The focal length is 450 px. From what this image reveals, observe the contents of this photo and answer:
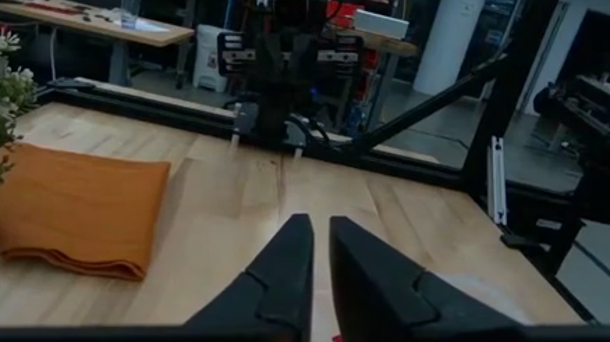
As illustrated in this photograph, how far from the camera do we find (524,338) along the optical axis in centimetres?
3.8

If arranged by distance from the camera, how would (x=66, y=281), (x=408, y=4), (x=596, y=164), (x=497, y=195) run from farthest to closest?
(x=408, y=4)
(x=596, y=164)
(x=497, y=195)
(x=66, y=281)

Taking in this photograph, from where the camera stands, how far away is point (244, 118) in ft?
2.561

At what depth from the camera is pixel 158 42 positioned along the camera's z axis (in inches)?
83.24

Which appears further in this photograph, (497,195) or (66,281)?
(497,195)

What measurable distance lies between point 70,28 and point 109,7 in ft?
2.990

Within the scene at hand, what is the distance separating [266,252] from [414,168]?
2.468 ft

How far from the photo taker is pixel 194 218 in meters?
0.483

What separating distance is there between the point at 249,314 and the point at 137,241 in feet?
1.214

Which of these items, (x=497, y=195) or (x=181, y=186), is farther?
(x=497, y=195)

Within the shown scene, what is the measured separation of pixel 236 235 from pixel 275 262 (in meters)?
0.400

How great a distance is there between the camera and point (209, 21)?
5.127m

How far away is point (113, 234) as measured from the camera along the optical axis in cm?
40.1

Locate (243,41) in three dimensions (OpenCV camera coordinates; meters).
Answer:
(-0.080, -0.168, 0.574)

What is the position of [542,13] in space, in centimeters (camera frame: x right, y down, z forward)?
(37.3, -24.9, 72.1)

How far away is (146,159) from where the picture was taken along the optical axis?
1.966 feet

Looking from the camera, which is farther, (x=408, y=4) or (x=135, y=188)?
(x=408, y=4)

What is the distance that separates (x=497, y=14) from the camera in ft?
16.597

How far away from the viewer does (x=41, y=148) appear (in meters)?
0.529

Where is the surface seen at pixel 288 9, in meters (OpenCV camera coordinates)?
(-0.020, -0.202, 0.557)

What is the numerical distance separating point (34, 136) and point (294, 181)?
14.14 inches

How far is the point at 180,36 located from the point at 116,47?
343 mm

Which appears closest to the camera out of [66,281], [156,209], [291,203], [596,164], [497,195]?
[66,281]
